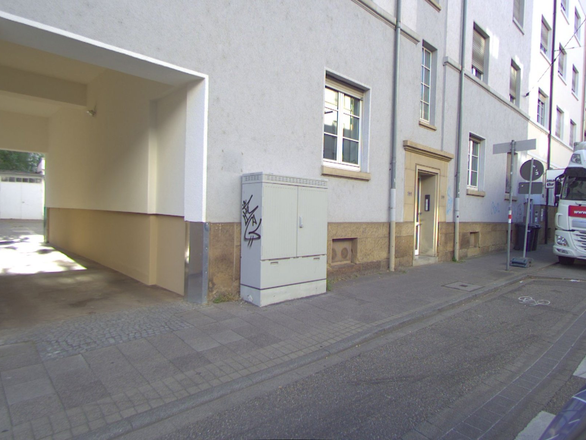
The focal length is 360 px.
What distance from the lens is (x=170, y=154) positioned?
19.1 ft

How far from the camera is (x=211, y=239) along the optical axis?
5156mm

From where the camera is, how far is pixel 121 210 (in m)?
7.37

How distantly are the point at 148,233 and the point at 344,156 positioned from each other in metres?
4.14

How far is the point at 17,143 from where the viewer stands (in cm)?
1184

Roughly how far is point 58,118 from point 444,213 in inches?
467

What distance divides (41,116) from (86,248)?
6.06m

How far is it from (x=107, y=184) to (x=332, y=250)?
499cm

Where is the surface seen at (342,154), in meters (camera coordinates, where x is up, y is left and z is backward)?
(1.29, -1.03, -7.46)

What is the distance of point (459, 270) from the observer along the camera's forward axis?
8742 mm

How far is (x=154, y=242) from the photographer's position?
6.36 meters

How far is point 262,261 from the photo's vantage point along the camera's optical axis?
5.09m

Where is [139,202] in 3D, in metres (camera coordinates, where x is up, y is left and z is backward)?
(0.30, 2.73, -6.48)

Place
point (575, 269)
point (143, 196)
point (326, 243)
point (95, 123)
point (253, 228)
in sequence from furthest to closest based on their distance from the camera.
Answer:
point (575, 269)
point (95, 123)
point (326, 243)
point (143, 196)
point (253, 228)

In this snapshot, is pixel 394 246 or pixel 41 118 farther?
pixel 41 118

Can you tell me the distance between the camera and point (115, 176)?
24.3 feet

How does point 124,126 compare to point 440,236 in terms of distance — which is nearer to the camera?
point 124,126

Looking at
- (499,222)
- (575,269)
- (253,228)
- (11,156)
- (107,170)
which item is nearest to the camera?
(253,228)

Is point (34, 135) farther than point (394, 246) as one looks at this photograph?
Yes

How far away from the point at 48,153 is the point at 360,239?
11.2m

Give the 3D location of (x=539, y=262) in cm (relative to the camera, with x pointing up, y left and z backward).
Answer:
(-121, -735, -1085)

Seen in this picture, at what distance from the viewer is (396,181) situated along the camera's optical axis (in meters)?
8.43

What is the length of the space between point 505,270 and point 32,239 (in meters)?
15.2
